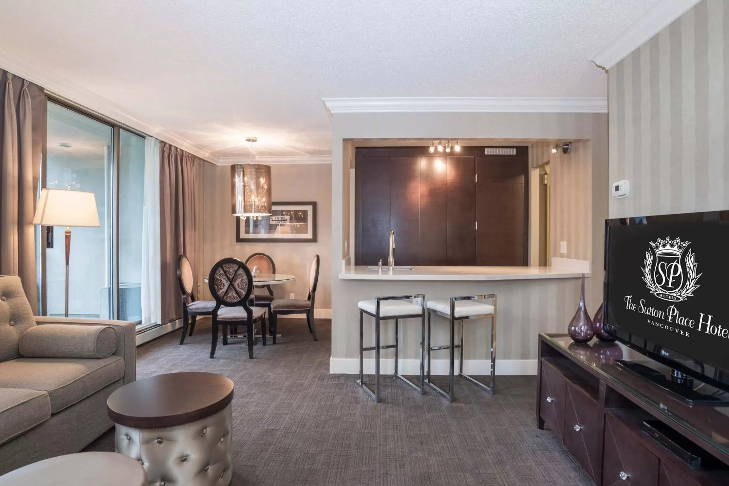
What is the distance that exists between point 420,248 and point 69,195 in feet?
12.5

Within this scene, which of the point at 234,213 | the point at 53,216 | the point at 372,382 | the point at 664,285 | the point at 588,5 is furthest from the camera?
the point at 234,213

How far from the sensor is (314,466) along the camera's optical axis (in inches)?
86.6

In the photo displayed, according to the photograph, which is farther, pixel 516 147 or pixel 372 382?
pixel 516 147

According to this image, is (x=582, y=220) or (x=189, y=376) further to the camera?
(x=582, y=220)

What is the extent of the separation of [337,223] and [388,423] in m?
1.78

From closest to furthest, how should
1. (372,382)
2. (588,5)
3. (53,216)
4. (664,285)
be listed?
(664,285), (588,5), (53,216), (372,382)

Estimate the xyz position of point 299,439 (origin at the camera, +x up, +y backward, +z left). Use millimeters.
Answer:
(-1201, -2500, 399)

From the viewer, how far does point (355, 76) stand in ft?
10.2

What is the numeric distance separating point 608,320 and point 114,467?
2297 mm

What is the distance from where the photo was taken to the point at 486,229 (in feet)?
17.7

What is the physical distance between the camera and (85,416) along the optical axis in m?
2.28

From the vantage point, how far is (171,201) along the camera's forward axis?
17.0ft

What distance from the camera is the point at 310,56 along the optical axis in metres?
2.76

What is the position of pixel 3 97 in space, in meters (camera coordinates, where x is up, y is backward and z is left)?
(1.02, -2.85, 2.52)

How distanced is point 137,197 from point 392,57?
3.51 metres

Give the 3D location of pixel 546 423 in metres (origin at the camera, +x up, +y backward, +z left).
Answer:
(-1.13, -2.56, -1.14)

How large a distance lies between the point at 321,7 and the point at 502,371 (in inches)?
127

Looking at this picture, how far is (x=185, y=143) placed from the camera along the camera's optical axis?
5312 millimetres

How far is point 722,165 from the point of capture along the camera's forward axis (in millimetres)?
1781

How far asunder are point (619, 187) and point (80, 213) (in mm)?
3650

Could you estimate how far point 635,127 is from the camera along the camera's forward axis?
7.80 feet

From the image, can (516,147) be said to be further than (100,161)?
Yes
